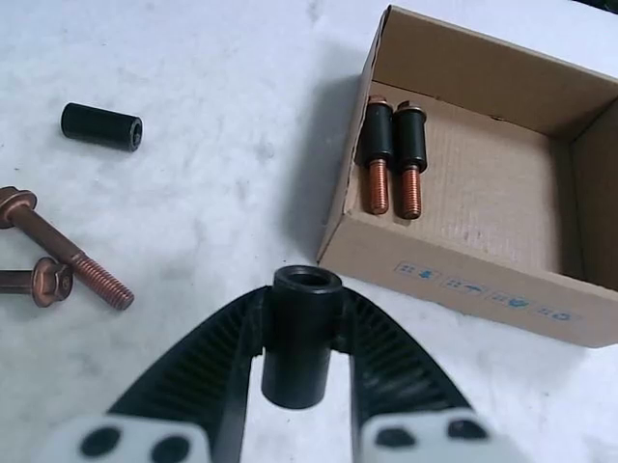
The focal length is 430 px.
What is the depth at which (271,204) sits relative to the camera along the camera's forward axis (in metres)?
0.224

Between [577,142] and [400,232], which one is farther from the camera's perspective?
[577,142]

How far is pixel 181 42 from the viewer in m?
0.264

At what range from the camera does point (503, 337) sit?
0.217 meters

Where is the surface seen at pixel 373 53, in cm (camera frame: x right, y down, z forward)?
(3.0, -9.9, 24.2)

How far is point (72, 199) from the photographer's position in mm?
204

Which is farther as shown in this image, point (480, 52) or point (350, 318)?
point (480, 52)

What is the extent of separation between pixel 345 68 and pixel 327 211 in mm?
110

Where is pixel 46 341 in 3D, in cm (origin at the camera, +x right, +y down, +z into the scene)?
(-10.8, 4.4, 17.4)

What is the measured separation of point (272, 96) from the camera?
0.258 meters

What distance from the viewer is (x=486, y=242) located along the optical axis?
0.238 metres

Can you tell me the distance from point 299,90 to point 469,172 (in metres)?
0.114

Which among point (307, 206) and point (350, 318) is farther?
point (307, 206)

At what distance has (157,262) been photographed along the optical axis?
0.198 meters

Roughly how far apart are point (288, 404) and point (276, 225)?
0.356 feet

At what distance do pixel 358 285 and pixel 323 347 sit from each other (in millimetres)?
94

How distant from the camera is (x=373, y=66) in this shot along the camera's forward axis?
231mm
